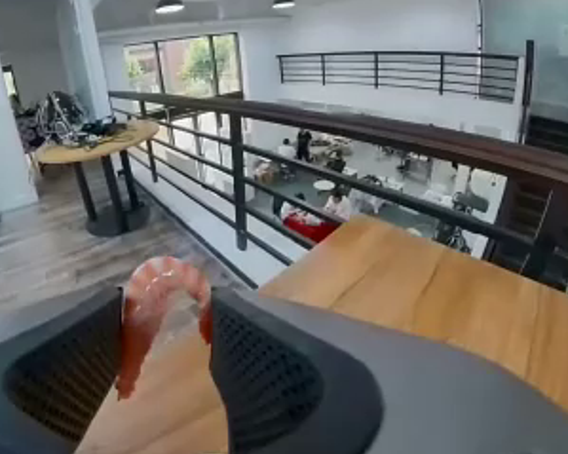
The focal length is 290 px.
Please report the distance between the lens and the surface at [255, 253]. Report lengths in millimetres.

roughly 1561 millimetres

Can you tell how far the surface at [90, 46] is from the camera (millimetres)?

roughly 1731 millimetres

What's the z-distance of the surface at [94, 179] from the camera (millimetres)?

roughly 2383 millimetres

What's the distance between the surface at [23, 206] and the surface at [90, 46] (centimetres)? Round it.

roughly 162 centimetres

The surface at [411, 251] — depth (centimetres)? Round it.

roughly 69 centimetres

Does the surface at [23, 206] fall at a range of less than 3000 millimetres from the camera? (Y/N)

Y

